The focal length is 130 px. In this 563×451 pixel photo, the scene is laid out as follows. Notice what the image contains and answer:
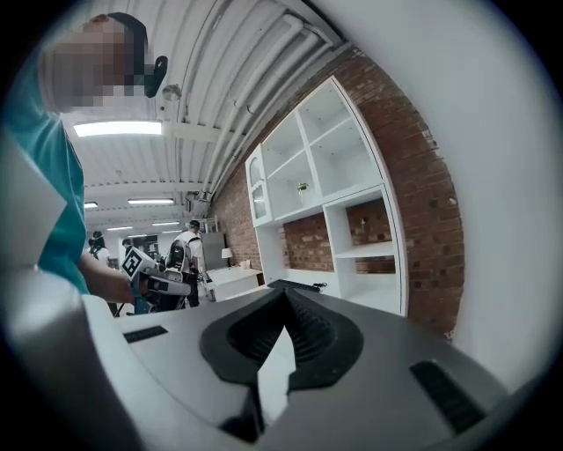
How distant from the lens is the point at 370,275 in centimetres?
65.1

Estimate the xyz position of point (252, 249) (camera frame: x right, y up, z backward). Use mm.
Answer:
(-474, -374, -1918)

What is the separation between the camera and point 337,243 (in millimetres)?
613

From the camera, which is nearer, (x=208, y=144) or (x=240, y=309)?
(x=240, y=309)

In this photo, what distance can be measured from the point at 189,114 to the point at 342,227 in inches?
88.81

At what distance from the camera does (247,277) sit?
5.064 ft

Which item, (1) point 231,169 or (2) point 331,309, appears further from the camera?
(1) point 231,169

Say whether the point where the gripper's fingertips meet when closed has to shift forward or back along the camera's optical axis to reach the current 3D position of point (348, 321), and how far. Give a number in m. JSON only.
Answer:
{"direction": "back", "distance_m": 0.053}

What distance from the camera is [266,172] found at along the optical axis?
37.66 inches

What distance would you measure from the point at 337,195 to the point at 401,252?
336mm

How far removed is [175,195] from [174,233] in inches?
68.53

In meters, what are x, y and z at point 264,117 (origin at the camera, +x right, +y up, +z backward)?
(-0.247, 1.274, -1.332)

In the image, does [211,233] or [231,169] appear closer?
[231,169]

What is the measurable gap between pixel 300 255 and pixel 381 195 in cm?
82.9

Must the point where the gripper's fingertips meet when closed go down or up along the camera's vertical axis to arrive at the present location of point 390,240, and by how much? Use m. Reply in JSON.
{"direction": "down", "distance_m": 0.034}

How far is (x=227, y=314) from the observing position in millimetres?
61

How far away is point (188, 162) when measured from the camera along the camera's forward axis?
2.23m

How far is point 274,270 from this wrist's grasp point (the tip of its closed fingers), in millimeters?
1109

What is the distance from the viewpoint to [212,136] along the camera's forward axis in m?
1.67

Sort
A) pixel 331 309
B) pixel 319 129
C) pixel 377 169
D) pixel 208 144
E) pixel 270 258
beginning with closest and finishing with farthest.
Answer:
pixel 331 309, pixel 377 169, pixel 319 129, pixel 270 258, pixel 208 144

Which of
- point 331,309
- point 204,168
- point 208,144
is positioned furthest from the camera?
point 204,168

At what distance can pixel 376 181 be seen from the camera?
1.389ft

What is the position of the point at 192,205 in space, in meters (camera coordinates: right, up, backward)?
(-3.019, 0.609, -3.807)

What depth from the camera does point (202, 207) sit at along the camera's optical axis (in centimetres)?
398.0

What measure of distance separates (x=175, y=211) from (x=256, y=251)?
4.10 meters

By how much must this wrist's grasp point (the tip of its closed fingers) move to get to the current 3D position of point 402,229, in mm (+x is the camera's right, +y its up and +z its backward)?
(521, 31, -366)

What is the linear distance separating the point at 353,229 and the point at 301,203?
1.411ft
